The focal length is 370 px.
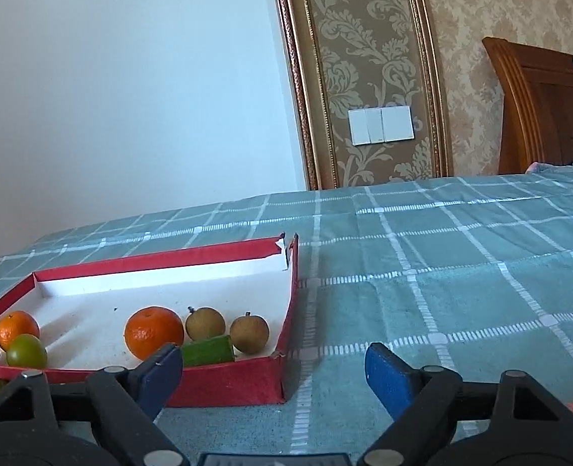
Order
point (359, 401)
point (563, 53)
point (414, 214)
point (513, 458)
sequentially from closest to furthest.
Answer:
point (513, 458), point (359, 401), point (414, 214), point (563, 53)

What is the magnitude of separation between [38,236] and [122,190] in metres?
0.29

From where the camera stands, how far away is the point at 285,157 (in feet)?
3.20

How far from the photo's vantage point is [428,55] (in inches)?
34.73

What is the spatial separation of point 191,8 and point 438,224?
81.1 centimetres

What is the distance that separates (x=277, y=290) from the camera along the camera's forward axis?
0.33m

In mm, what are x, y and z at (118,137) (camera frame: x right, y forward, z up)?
(-427, 881, 251)

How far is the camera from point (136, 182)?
3.017 feet

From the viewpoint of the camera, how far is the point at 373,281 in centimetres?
32.5

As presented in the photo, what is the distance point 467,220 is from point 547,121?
2.695 ft

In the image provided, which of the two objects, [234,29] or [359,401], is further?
[234,29]

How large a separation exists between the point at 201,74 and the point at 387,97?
1.550ft

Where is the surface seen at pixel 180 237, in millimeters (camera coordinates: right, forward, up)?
(-158, 548, -6)

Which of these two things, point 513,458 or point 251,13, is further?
point 251,13

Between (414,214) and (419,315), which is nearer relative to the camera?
(419,315)

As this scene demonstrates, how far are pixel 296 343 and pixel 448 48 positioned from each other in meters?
1.03

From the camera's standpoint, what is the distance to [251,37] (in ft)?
2.88

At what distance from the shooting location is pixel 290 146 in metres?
0.97

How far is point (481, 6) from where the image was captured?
3.017 ft

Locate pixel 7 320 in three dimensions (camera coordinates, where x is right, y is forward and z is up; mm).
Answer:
(-247, 260, -73)

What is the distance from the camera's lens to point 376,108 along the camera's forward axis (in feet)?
2.93

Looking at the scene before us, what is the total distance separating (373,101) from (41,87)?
871 millimetres

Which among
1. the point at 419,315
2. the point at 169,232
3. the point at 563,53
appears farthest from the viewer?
the point at 563,53
